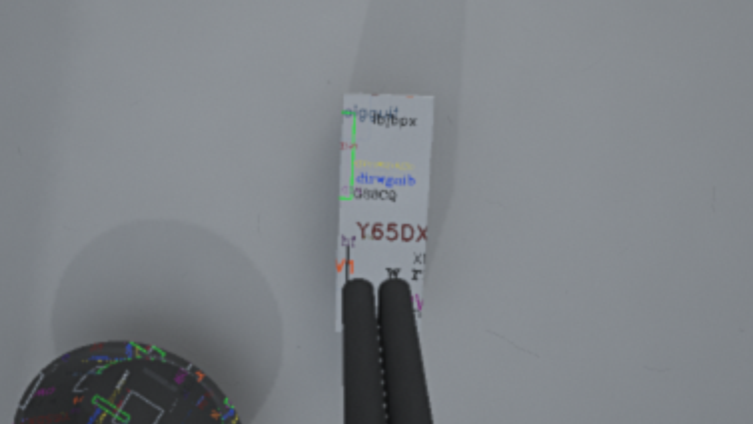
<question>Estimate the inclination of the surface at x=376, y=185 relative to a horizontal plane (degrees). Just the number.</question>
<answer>0</answer>
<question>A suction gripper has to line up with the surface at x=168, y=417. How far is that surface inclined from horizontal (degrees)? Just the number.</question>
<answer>0</answer>
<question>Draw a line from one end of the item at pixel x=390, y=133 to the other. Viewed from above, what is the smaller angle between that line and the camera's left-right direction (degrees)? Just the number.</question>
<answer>87</answer>
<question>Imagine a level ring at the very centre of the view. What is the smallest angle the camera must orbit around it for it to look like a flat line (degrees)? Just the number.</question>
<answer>78</answer>
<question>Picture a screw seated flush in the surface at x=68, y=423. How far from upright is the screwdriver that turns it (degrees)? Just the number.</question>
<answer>52</answer>
